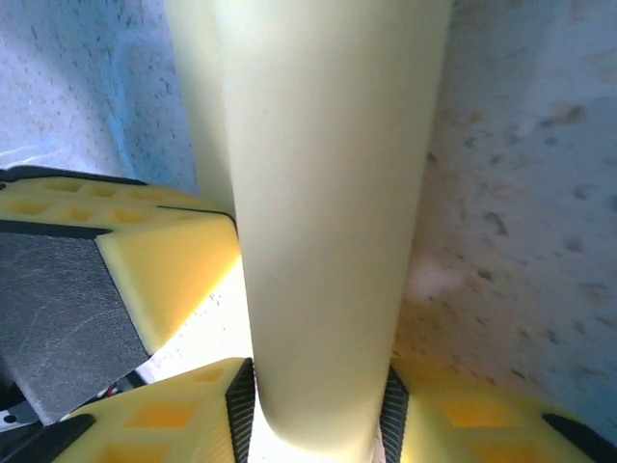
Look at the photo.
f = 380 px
what depth is pixel column 55, row 170 at -> 12.3 cm.
what depth is pixel column 249, row 385 at -> 9.1 cm.
what depth is pixel column 316, row 258 at -> 6.0 cm.
what depth is pixel column 286, row 426 at -> 8.6 cm.
what depth is pixel column 238, row 341 at -> 16.1 cm.
